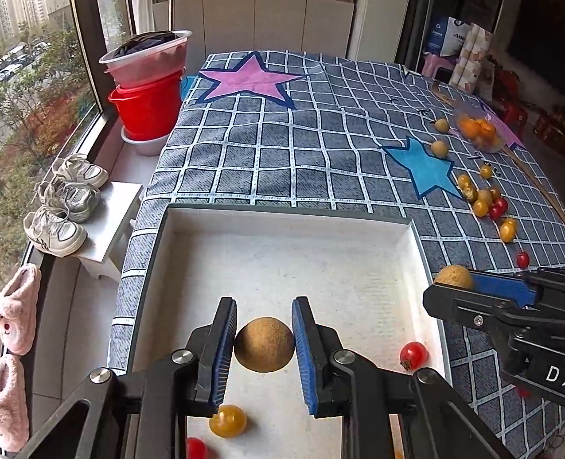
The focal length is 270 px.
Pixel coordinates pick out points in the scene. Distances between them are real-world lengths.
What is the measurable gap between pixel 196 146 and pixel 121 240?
53.7 cm

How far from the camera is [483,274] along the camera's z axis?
5.14 inches

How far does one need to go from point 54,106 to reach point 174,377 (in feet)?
4.125

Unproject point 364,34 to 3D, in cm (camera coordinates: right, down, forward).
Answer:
(49.6, -113.1, 124.2)

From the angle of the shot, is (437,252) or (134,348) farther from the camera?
(437,252)

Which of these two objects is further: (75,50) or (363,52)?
(363,52)

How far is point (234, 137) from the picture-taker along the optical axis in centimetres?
31.2

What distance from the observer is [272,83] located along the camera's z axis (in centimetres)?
43.0

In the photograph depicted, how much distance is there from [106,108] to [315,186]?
1267 millimetres

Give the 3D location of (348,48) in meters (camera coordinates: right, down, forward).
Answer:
(0.442, -1.161, 1.439)

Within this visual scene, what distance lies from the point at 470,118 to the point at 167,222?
1.683 feet

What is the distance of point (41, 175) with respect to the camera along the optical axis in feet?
2.283

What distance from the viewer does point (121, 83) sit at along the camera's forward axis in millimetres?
842

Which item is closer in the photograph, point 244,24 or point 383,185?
point 383,185

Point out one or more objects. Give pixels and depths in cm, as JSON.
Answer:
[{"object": "shallow white rectangular tray", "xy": [287, 219], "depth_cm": 22.1}, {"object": "yellow tomato", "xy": [227, 421], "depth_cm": 12.8}, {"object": "small red tomato", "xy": [413, 355], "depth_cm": 16.6}]

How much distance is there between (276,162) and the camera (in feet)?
0.979

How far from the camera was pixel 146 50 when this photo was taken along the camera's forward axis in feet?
2.322

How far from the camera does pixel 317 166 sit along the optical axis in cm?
29.2
